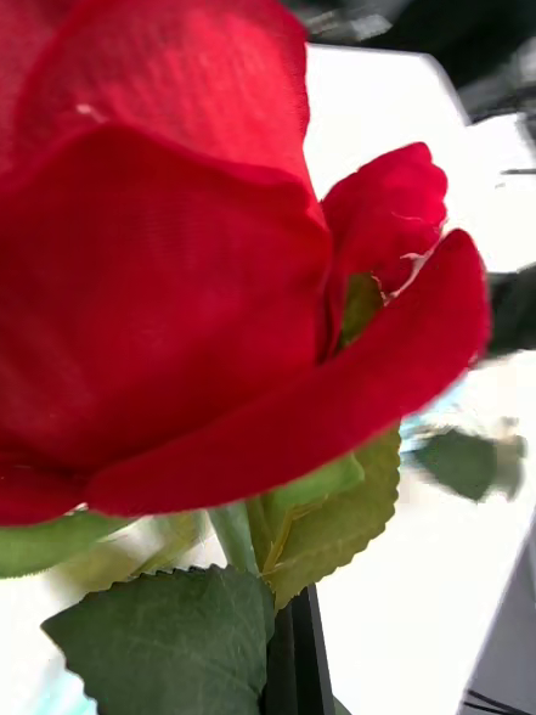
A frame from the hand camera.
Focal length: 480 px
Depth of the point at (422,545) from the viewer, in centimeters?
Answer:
49.9 centimeters
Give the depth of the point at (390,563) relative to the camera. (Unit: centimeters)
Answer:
46.2 centimeters
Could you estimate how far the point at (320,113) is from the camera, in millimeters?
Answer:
650 millimeters
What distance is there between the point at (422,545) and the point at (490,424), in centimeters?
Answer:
24.5 centimeters
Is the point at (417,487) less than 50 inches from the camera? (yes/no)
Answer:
yes
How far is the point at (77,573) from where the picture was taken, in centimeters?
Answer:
28.7 centimeters
